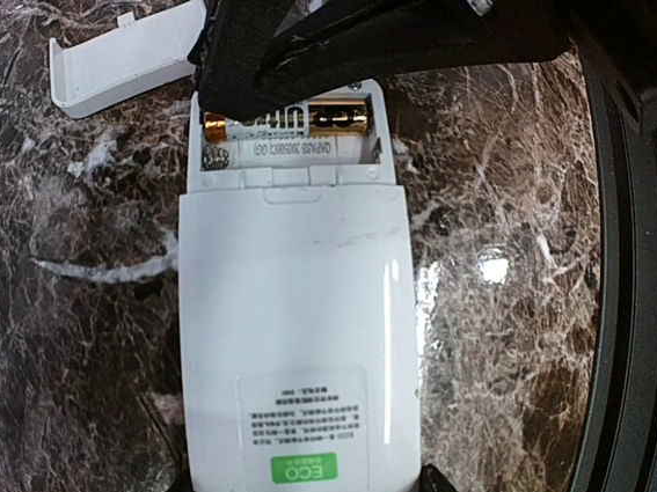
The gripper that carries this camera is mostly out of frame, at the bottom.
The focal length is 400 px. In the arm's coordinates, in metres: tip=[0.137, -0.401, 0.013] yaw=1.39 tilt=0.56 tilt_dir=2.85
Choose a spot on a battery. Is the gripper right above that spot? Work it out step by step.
Battery: at (316, 116)
Going straight down, the gripper lands at: (310, 489)
Gap right in the image ≈ 0.003 m
Gap up in the image ≈ 0.096 m
Image right, in the arm's axes = (cos(yaw), sin(yaw)) = (cos(1.39), sin(1.39)) = (0.180, 0.984)
Image up, in the arm's axes = (-sin(yaw), cos(yaw)) = (-0.984, 0.180)
Move = gap right · image right + gap up · image up = 0.003 · (0.180, 0.984) + 0.096 · (-0.984, 0.180) = (-0.094, 0.020) m
Goal = tip + move = (0.137, -0.401) + (-0.094, 0.020) = (0.043, -0.381) m
Length of the move = √((-0.094)² + 0.020²) = 0.096 m
Lined up (within 0.02 m)? 0.096 ≥ 0.02, so no
